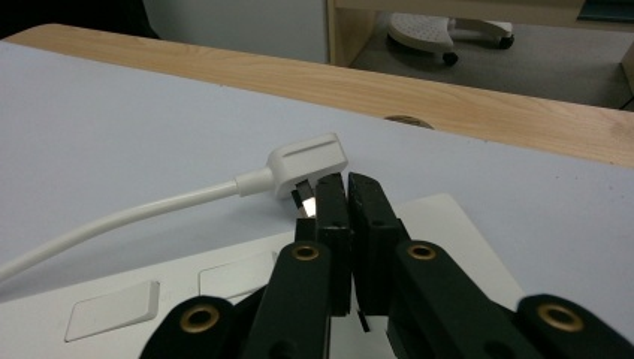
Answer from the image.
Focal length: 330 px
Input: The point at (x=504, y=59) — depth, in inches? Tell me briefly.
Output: Approximately 61.7 inches.
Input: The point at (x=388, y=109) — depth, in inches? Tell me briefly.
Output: Approximately 10.5 inches.
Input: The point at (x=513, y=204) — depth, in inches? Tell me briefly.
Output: Approximately 6.5 inches.
